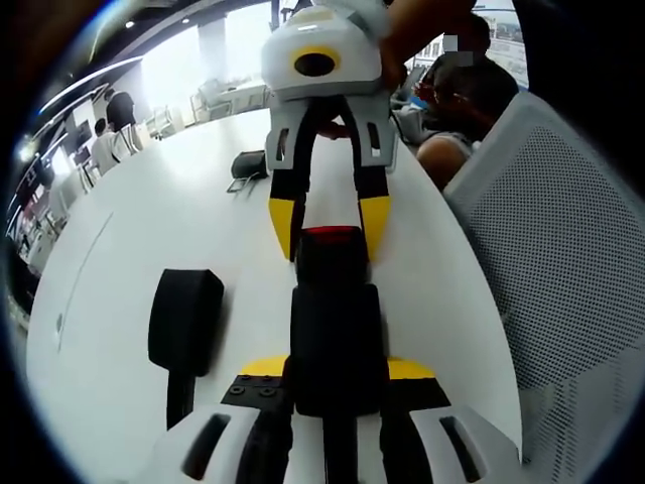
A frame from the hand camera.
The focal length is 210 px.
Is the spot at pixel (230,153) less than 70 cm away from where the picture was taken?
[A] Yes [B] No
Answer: [A] Yes
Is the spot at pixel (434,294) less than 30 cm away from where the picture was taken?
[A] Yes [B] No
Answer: [A] Yes
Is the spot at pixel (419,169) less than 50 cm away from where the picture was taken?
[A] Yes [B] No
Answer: [A] Yes
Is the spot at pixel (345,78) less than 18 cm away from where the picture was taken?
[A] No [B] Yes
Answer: [B] Yes
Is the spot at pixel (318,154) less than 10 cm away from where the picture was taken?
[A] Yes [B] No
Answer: [B] No
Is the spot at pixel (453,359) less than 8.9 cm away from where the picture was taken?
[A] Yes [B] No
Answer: [B] No
